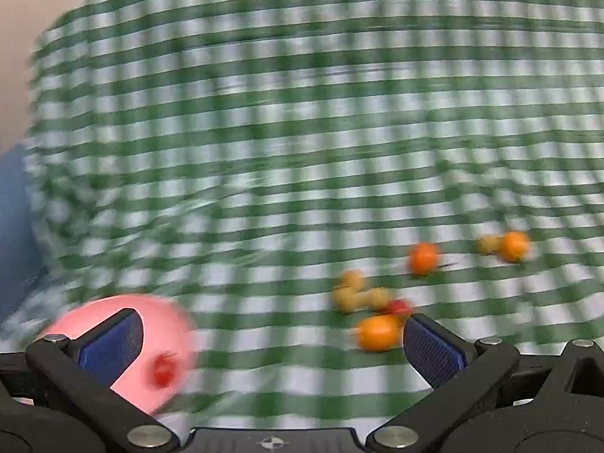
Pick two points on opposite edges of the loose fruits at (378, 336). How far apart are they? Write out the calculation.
Physical size ≈ 3.7 cm
Opposite edges: (378, 314), (378, 352)
Apparent size = 352 − 314 = 38 px
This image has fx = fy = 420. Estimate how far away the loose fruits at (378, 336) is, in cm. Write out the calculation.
Distance = focal length × physical size ÷ apparent size = 420 × 3.7 ÷ 38 = 40.9 cm
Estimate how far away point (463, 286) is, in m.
0.448
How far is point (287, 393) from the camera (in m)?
0.365
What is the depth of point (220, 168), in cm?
72.9
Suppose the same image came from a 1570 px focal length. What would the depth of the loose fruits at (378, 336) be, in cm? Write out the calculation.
Distance = focal length × physical size ÷ apparent size = 1570 × 3.7 ÷ 38 = 152.9 cm
